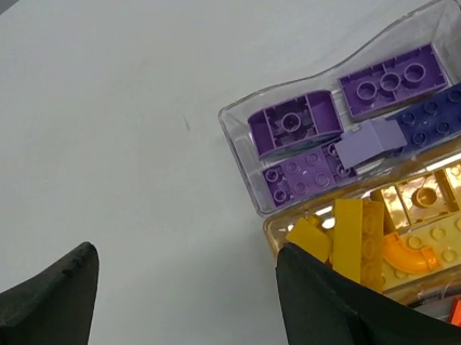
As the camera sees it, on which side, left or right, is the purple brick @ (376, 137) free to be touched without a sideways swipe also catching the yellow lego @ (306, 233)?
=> Right
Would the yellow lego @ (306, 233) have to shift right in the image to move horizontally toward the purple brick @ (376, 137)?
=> Yes
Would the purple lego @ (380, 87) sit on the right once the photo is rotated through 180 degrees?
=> No
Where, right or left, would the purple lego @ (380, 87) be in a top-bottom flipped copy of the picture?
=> Right
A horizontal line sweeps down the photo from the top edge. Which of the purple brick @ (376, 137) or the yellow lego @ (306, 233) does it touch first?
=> The purple brick
